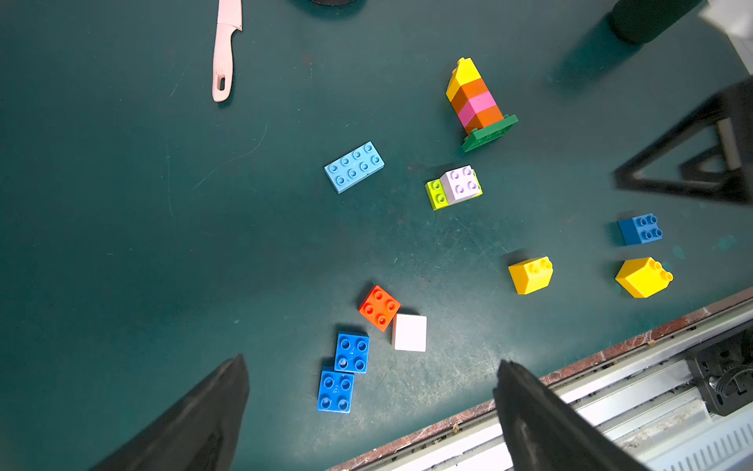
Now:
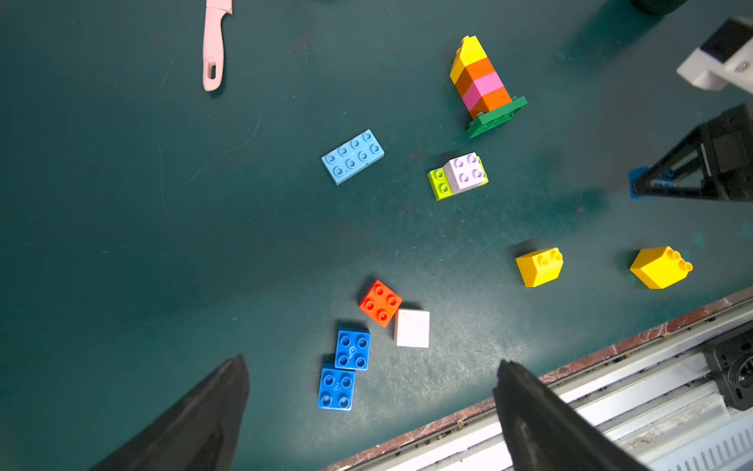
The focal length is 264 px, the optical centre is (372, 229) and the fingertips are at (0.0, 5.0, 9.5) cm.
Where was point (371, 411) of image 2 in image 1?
[368, 414]
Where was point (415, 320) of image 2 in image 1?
[413, 324]
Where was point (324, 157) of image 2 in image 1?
[327, 167]
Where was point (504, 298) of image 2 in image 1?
[498, 305]
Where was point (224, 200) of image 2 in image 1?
[229, 206]
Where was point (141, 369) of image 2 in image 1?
[141, 370]
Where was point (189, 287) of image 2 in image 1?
[192, 290]
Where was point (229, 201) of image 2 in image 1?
[234, 207]
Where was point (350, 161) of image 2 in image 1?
[351, 171]
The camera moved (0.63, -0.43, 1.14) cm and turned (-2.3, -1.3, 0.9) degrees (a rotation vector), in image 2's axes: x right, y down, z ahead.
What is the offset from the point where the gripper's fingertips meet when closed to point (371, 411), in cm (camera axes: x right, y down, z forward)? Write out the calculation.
In image 1: (368, 414)
Lens distortion: small
Corrected for the turn = (368, 414) rotated by (2.3, 1.3, -0.9) degrees = (377, 399)
Disparity in y = 399 - 411 = -12 px
Pixels from centre = 399 - 229 = 170 px
Depth = (focal length * move down - pixels from centre * move ahead) / disparity = (264 * (-0.43) - 170 * 1.14) / (-12) = (-113.52 - 193.8) / (-12) = -307.32 / (-12) = 25.6 cm
Right of the camera: about -0.1 cm
Down from the camera: about 16.5 cm
From the fingertips = (right, down, depth) - fingertips = (-0.1, 16.5, 25.6) - (0.0, 5.0, 9.5) = (-0.1, 11.5, 16.1) cm
Would closing now pinch that exact spot? no
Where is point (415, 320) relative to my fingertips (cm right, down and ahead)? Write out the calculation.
In image 1: (413, 324)
Lens distortion: small
Corrected for the turn = (413, 324) rotated by (2.3, 1.3, -0.9) degrees = (420, 312)
Disparity in y = 312 - 320 = -8 px, too small to triangulate
Depth: about 25.6 cm
Right of the camera: about 4.2 cm
Down from the camera: about 8.3 cm
From the fingertips = (right, down, depth) - fingertips = (4.2, 8.3, 25.6) - (0.0, 5.0, 9.5) = (4.2, 3.3, 16.1) cm
Would closing now pinch that exact spot? no
